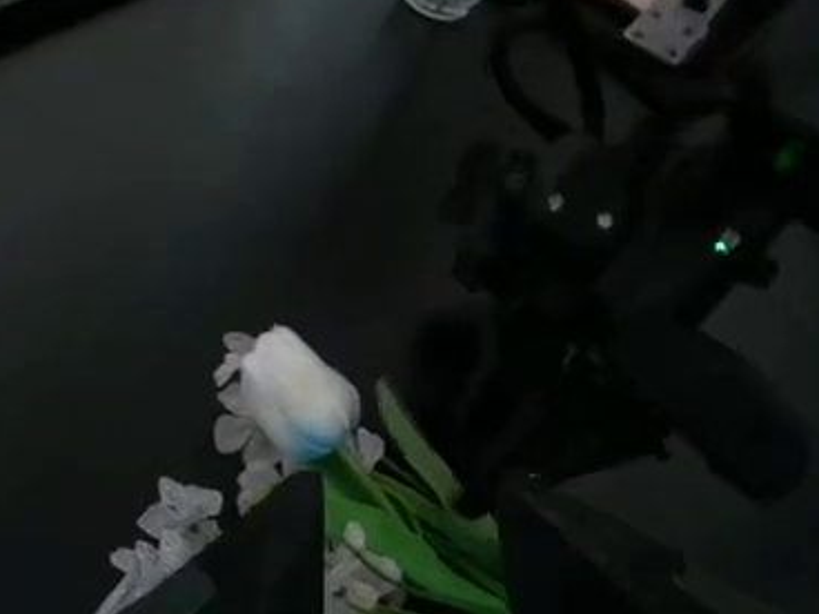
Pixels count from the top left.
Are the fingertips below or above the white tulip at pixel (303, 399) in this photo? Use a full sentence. In the photo, the fingertips are below the white tulip at pixel (303, 399).
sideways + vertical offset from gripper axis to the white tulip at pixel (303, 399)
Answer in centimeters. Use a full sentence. In the gripper frame, pointing the fingers straight at the white tulip at pixel (303, 399) calls for a shift of 2.6 cm left and 3.4 cm down.
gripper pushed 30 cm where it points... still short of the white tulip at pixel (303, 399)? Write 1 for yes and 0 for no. 0
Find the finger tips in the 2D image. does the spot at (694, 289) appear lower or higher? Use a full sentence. The spot at (694, 289) is higher in the 2D image.
